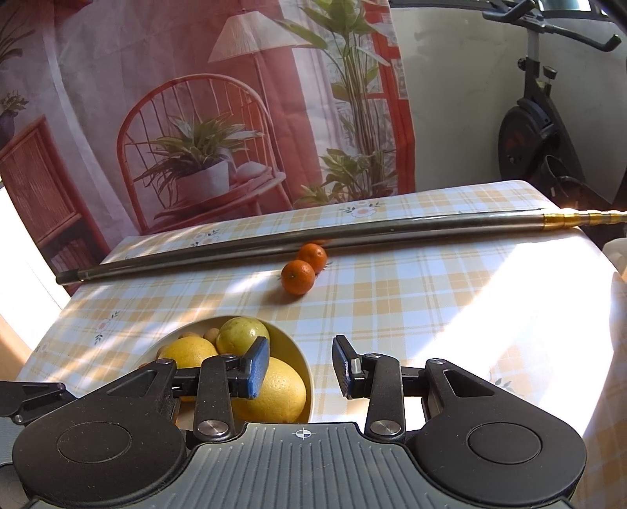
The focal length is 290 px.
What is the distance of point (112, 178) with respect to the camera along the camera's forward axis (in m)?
0.599

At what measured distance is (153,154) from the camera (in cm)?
61.7

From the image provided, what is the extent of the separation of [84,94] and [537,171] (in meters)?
1.420

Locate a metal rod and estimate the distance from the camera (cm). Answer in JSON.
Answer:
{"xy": [274, 245], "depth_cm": 38.9}

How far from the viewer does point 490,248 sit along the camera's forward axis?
30.5cm

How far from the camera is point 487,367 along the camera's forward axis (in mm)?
199

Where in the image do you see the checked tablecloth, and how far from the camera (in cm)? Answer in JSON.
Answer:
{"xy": [412, 297], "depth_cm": 28.5}

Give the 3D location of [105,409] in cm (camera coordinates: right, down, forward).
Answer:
(-4.7, 3.3, 5.3)

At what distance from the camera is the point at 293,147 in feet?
2.542

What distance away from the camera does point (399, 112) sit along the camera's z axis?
0.827 metres

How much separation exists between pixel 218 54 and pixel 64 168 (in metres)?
0.475

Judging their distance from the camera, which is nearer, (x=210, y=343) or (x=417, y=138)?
(x=210, y=343)

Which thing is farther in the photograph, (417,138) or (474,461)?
(417,138)

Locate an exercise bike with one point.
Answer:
[537, 132]

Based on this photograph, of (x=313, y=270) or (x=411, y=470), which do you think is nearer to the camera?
(x=411, y=470)

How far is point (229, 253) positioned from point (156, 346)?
0.571 ft

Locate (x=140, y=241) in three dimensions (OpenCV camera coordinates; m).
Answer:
(-0.375, -0.076, 0.609)

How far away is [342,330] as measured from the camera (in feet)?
0.907

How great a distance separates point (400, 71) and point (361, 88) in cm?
18.0

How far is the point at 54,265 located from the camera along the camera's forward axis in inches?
23.75

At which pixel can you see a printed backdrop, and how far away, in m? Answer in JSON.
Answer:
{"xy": [196, 117], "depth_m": 0.616}
